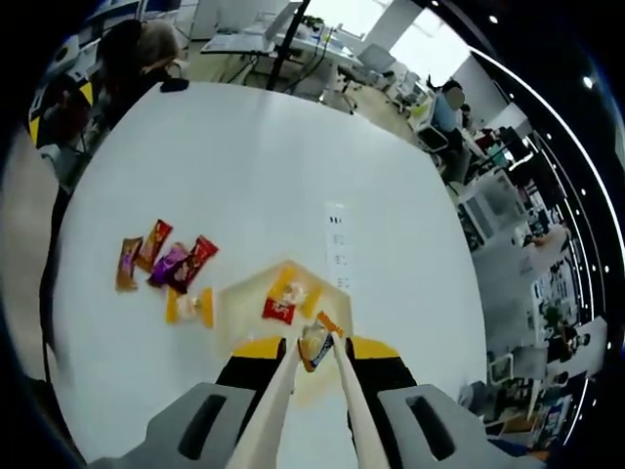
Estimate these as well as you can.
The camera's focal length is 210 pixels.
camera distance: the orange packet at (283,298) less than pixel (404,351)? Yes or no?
Yes
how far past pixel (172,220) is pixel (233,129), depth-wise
About 5.2 in
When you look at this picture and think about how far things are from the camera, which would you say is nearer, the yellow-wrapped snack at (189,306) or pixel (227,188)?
The yellow-wrapped snack at (189,306)
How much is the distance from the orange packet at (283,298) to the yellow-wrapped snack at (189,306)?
About 5.4 in
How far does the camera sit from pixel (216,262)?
About 11.3 in
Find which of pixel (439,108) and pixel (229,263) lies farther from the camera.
Pixel (439,108)
